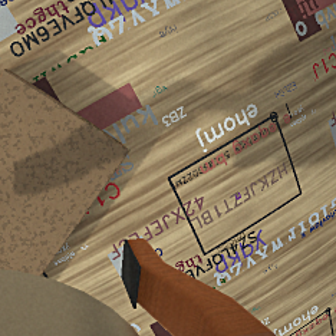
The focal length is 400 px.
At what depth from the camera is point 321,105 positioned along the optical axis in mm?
264

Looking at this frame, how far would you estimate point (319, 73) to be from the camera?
258 mm

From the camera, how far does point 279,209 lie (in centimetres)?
27.2

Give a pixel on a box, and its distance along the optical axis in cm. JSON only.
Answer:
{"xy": [13, 185], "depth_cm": 18.7}

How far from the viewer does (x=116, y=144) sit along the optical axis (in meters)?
0.199

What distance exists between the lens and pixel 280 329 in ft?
0.992

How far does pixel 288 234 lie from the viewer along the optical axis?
0.279 m

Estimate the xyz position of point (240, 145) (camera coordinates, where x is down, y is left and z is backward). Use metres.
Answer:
(-0.014, -0.046, -0.251)

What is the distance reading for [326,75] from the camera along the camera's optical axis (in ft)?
0.854

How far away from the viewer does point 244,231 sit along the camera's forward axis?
267 millimetres

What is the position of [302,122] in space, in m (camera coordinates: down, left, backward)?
(-0.030, -0.091, -0.262)
